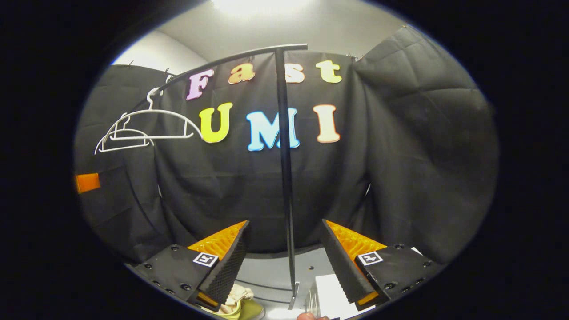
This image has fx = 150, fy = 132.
Work out how far point 183,184 is from the camera's viewpoint. In centimeters, please. Round it. Answer in JSON. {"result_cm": 90}
So how far away from us is point 235,216 in this picture in centimeters? Round it. Answer in JSON. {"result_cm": 96}
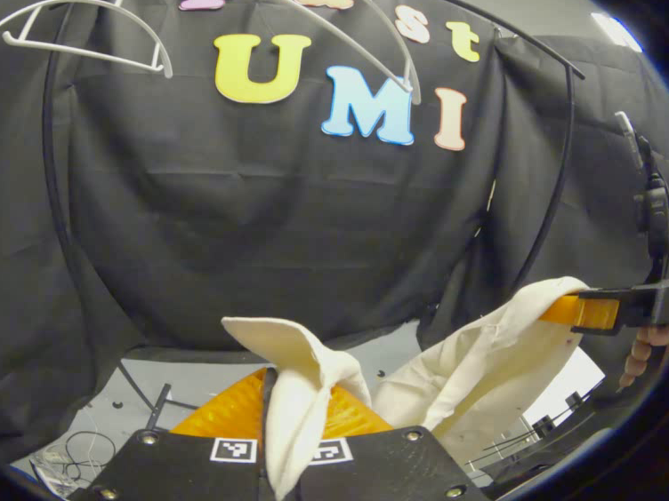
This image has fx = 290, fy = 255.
Work out how far point 430,176 is from the camera's viewpoint. In centimeters, please. Round it. Answer in JSON. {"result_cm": 89}
So how far away from us is point 341,314 in this picture in centimeters? Round it. Answer in JSON. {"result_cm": 106}
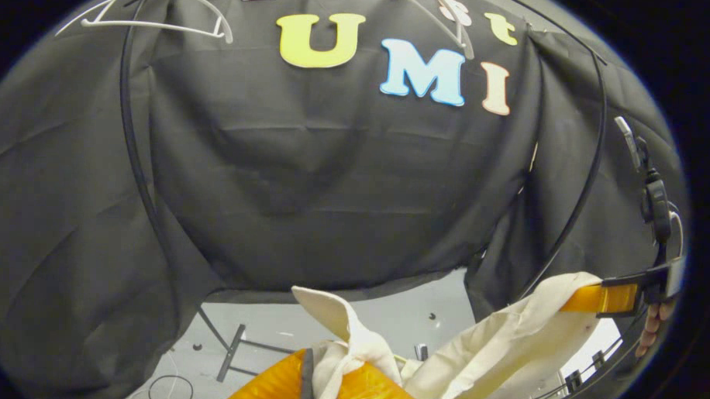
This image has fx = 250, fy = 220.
Work out how far point 270,386 is from the camera's viewpoint. In centimeters, please. Round it. Answer in JSON. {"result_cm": 7}
So how far away from us is point 309,384 in this picture in centimeters? Round it. Answer in JSON. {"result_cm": 8}
